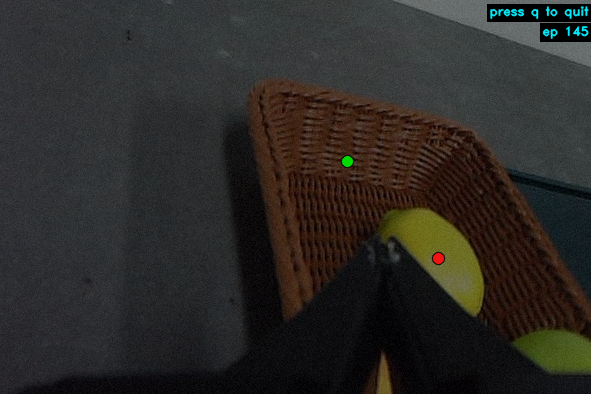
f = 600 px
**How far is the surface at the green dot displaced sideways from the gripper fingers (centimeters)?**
I need to move sideways to line up with the surface at the green dot, and the move is 2.5 cm left.

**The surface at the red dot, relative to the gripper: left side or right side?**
To line up with the surface at the red dot, the gripper must shift right.

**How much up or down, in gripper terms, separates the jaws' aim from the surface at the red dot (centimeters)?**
The vertical component of the surface at the red dot's offset from the gripper axis, in the wrist image, is 10.9 cm down.

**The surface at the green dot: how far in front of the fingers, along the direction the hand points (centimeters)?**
In the gripper's forward direction, the gap from the tips to the surface at the green dot measures 29.3 cm.

